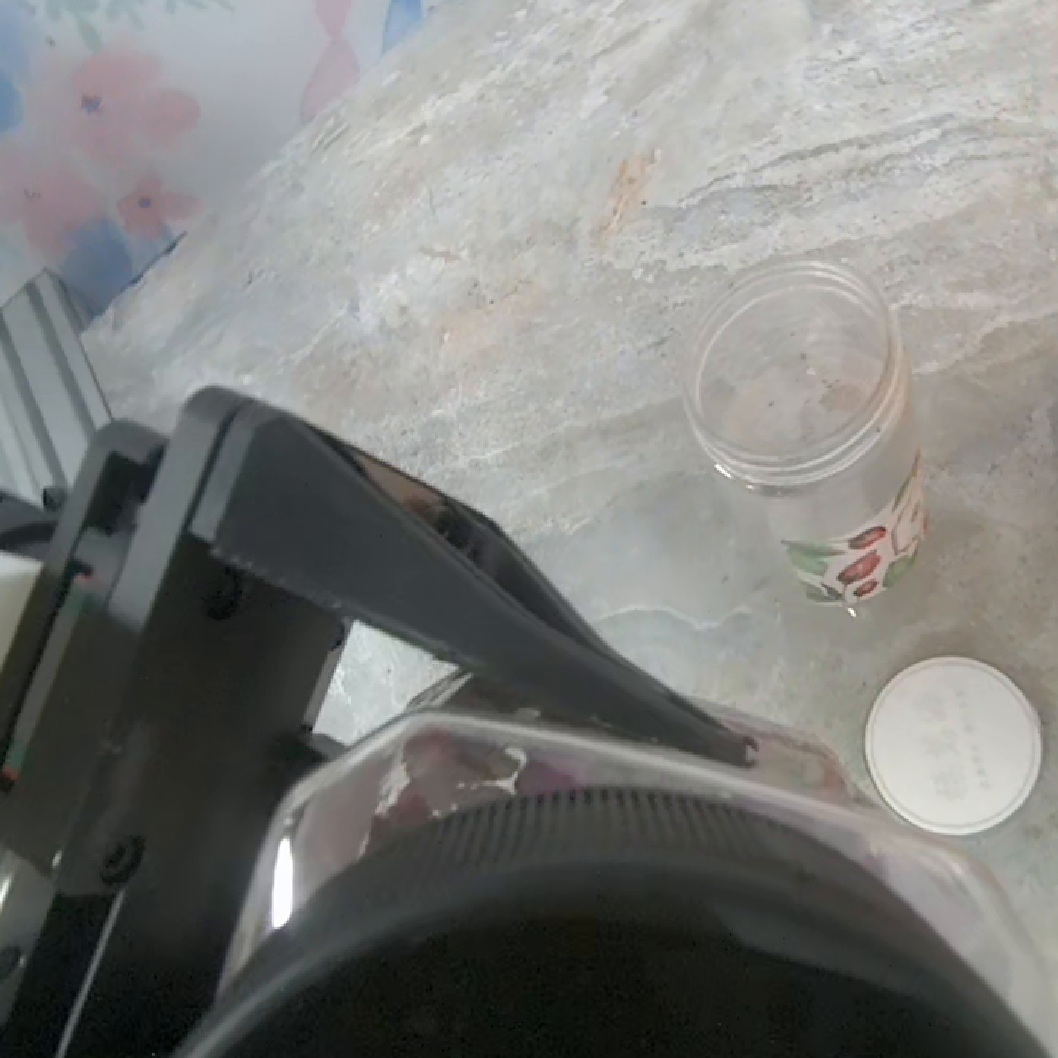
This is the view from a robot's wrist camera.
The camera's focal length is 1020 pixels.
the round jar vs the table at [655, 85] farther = the table
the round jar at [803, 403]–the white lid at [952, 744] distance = 16.9 cm
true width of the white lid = 6.7 cm
